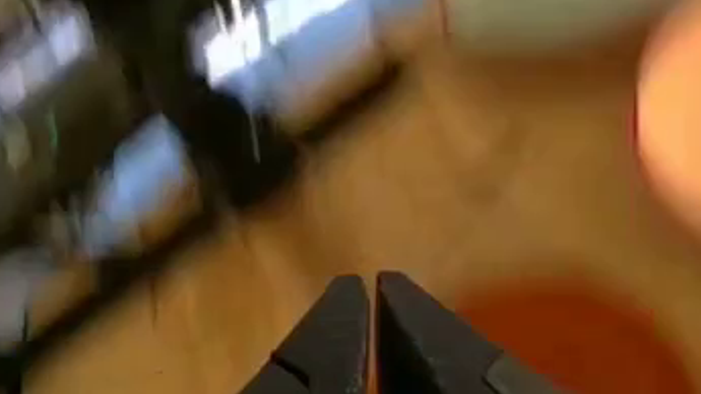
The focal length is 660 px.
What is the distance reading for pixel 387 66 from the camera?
77.9 cm

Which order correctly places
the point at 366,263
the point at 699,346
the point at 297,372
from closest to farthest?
the point at 297,372 < the point at 699,346 < the point at 366,263

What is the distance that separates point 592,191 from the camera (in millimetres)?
504

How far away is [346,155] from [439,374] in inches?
25.34

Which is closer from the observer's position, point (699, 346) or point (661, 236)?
point (699, 346)

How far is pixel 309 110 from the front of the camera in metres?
0.796

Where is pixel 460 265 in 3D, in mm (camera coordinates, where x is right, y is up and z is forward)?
(84, -53, 521)

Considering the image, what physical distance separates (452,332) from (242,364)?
1.679 feet

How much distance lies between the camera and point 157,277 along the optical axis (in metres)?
0.740

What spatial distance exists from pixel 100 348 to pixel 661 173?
61.4 cm

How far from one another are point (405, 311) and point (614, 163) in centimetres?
46.4

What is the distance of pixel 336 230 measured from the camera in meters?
0.631

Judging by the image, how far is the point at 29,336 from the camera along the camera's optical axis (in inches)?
30.05

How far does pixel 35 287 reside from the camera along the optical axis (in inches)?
33.97

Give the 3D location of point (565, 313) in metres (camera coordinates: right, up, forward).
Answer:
(0.135, -0.074, 0.427)

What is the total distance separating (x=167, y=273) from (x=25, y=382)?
208 millimetres

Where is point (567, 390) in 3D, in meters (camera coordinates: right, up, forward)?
(0.125, -0.113, 0.393)

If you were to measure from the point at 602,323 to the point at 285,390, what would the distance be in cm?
38.2

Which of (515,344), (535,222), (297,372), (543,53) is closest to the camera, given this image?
(297,372)

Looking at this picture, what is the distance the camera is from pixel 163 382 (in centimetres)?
60.3

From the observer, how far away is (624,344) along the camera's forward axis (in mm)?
393

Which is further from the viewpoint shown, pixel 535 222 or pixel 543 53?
pixel 535 222
